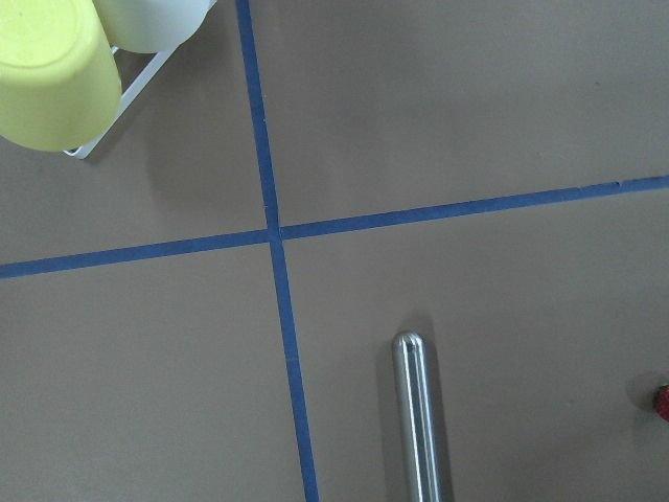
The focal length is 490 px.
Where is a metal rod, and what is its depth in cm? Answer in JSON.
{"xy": [412, 382], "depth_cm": 35.3}
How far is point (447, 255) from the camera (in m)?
0.36
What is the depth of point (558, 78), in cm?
36.7
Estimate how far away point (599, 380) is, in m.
0.38
